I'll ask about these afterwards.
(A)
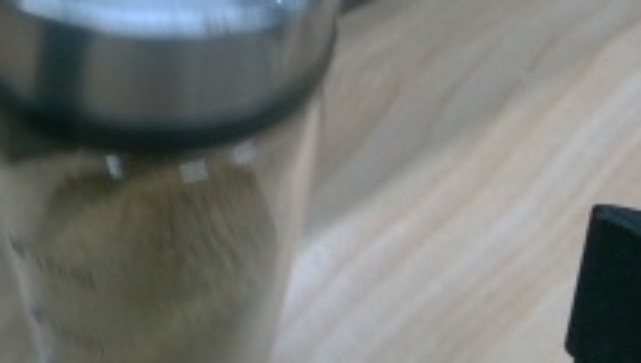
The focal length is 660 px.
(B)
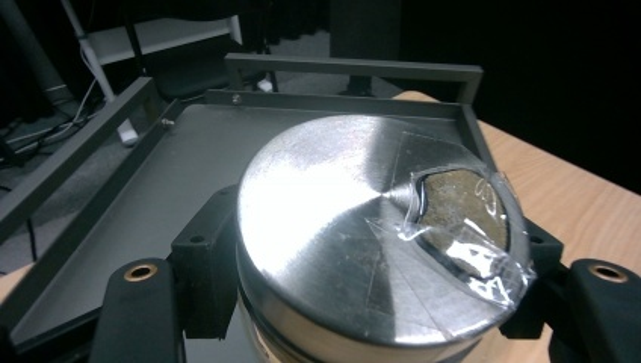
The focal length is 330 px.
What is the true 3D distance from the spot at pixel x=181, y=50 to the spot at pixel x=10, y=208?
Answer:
about 1990 millimetres
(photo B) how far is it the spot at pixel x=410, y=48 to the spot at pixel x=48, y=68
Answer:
about 2044 millimetres
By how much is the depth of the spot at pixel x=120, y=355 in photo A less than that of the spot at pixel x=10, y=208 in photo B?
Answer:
167 millimetres
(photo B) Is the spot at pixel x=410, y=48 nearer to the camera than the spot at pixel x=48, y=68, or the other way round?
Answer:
the spot at pixel x=410, y=48
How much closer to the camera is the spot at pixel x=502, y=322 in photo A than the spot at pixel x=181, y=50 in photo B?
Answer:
1825 millimetres
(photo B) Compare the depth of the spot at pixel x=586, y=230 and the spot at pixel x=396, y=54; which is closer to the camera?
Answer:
the spot at pixel x=586, y=230
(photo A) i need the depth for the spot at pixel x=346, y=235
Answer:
about 173 millimetres
